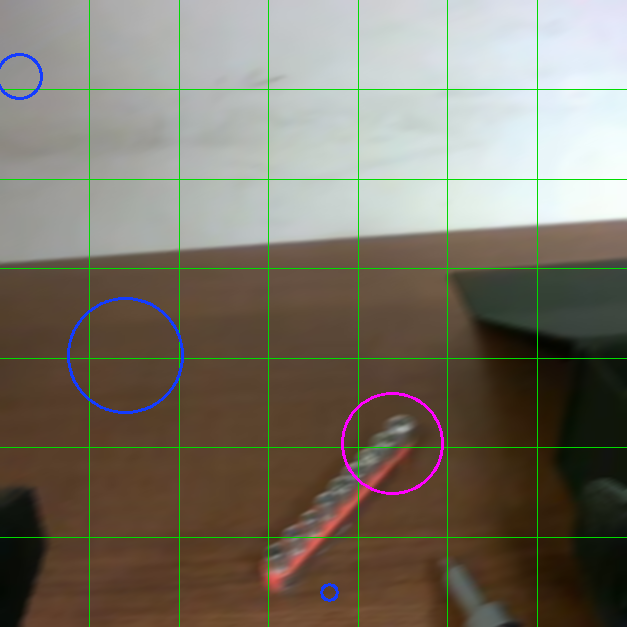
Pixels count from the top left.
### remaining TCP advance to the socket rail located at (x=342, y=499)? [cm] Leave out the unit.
15.1

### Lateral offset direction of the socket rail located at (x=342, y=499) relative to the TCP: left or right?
right

